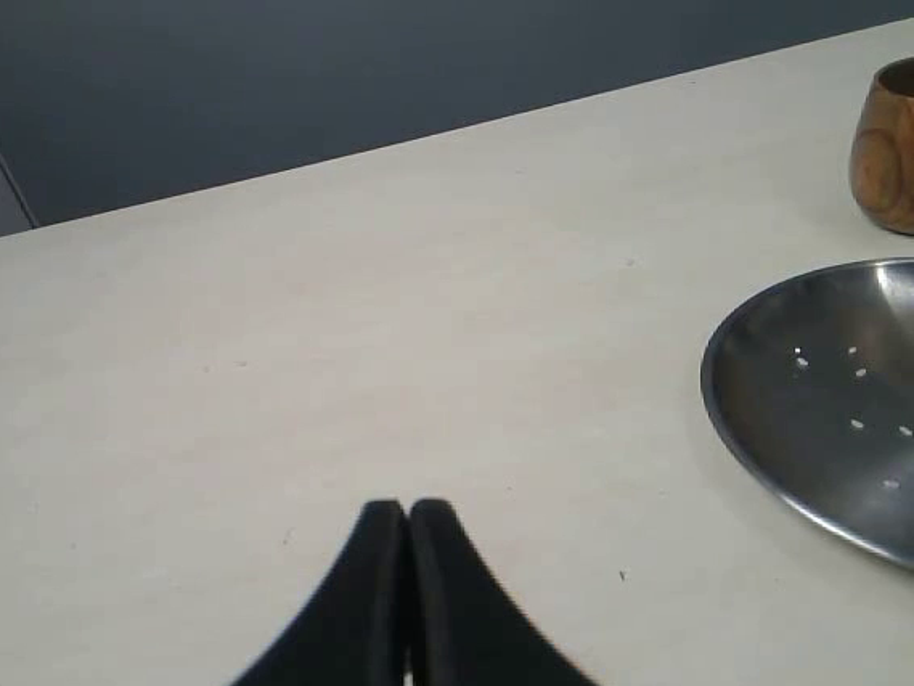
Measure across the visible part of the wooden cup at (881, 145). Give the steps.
Actual span ≈ 8.1 cm
Endpoints: (881, 69), (881, 225)
Span in pixels = 225 − 69 = 156 px
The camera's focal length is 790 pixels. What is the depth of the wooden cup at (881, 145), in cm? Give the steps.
Depth = focal length × actual span ÷ span in pixels = 790 × 8.1 ÷ 156 = 41.0 cm
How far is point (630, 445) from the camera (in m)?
0.342
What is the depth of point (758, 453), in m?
0.311
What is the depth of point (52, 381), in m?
0.464
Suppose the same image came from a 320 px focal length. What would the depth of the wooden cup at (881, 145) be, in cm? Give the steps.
Depth = focal length × actual span ÷ span in pixels = 320 × 8.1 ÷ 156 = 16.6 cm
